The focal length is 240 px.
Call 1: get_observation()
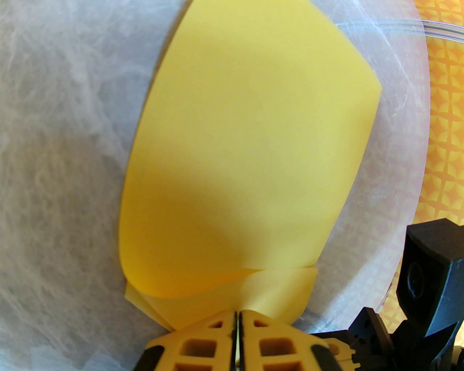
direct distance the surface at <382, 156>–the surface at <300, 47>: 12.6 cm
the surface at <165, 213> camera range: 6.1 cm
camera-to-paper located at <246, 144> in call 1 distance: 7.0 cm
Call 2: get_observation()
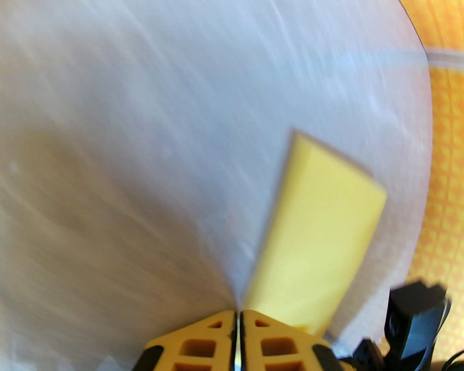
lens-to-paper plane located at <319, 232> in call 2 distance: 11.2 cm
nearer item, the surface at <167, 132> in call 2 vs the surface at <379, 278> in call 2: the surface at <167, 132> in call 2
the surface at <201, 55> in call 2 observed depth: 6.3 cm
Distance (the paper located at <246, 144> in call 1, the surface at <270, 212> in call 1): 2.8 cm
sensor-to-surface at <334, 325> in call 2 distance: 18.0 cm
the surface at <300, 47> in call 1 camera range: 7.1 cm
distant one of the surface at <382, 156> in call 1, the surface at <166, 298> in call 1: the surface at <382, 156> in call 1
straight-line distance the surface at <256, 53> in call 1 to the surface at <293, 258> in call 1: 8.6 cm
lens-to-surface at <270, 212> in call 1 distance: 8.6 cm
